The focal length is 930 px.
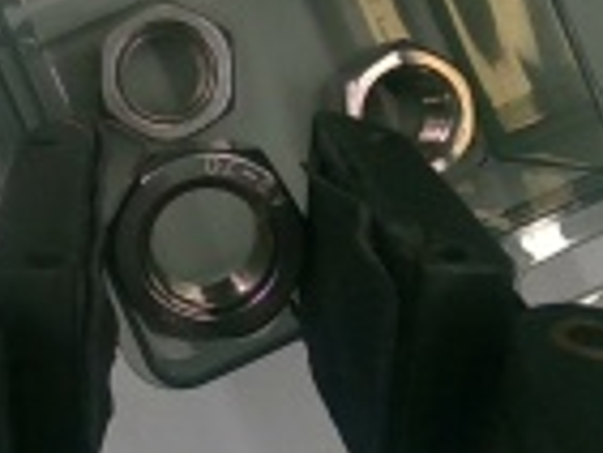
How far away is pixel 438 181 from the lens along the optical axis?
0.09 metres

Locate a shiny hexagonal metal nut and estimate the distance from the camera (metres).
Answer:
(207, 245), 0.090 metres

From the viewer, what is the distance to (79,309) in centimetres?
7.1

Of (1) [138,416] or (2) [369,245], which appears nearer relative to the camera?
(2) [369,245]

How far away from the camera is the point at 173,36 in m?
0.14

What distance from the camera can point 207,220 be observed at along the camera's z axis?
0.09 meters

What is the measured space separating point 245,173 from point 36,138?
0.03 metres

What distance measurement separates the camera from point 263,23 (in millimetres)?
150

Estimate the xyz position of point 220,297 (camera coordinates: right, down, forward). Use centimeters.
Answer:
(-0.8, 0.7, 9.0)

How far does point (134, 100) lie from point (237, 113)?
0.062 ft

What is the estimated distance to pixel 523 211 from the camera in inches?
4.87

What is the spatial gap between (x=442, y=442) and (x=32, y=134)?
54 mm

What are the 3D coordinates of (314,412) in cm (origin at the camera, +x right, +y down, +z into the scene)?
(0.1, 3.1, 16.2)

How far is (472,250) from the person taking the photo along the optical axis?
76 mm

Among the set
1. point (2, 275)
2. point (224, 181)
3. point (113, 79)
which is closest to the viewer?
point (2, 275)

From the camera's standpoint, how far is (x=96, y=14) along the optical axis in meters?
0.14

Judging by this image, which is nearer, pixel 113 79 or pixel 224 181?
pixel 224 181
